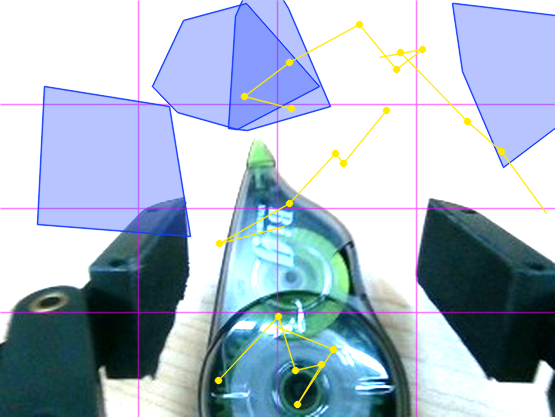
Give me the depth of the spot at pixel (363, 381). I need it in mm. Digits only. 89
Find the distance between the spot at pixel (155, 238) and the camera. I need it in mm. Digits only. 75
